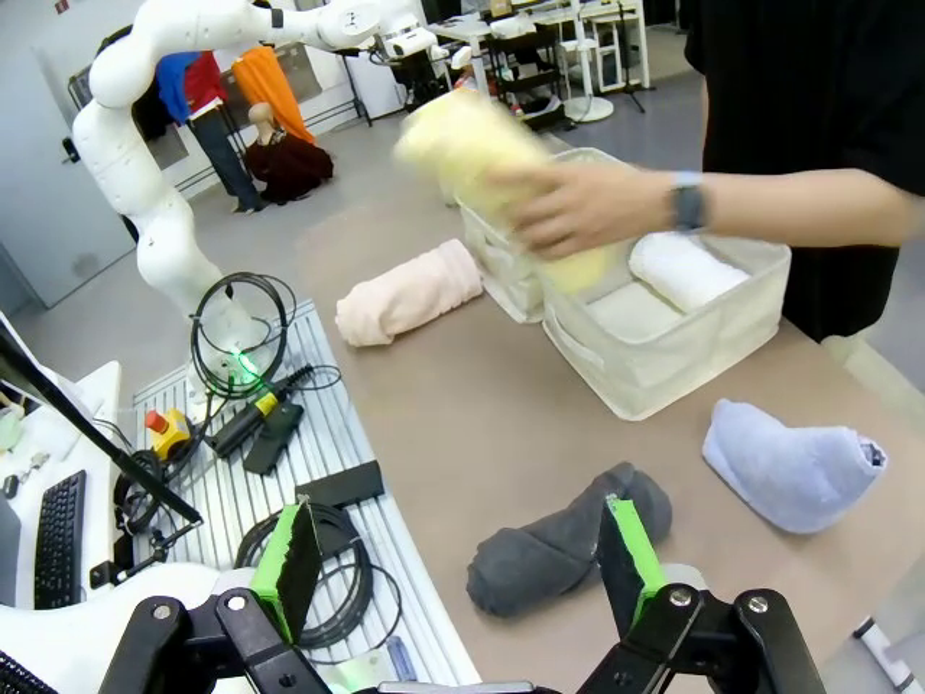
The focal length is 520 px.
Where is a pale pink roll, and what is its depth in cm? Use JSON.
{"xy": [409, 291], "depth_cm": 76.6}
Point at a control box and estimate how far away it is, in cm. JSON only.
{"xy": [247, 420], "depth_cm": 93.1}
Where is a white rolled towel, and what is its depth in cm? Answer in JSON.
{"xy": [685, 268], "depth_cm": 68.3}
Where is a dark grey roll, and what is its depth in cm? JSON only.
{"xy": [567, 538], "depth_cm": 46.1}
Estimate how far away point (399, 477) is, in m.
0.64
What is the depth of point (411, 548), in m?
0.72
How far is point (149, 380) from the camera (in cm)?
238.6
